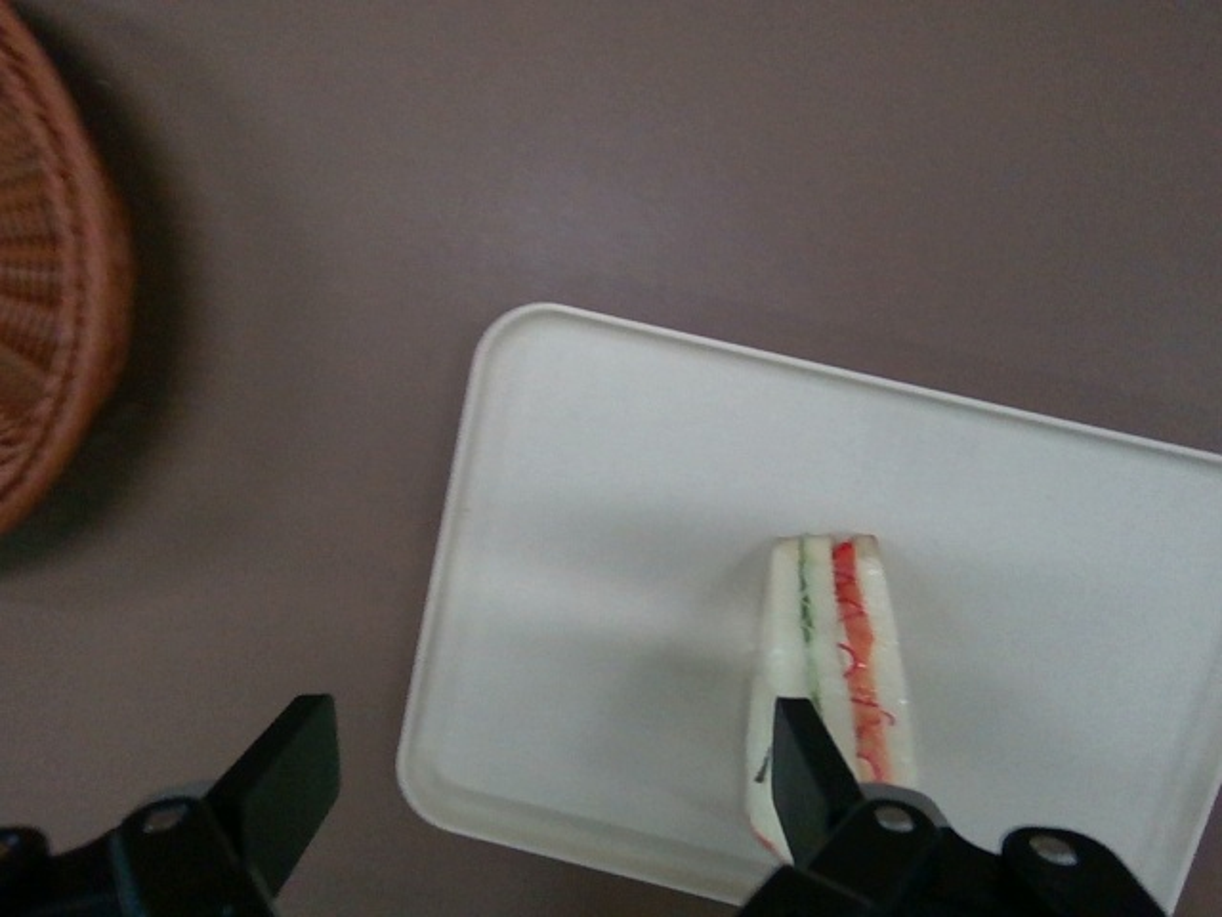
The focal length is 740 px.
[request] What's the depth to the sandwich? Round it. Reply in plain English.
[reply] The sandwich appears at a camera distance of 31 cm.
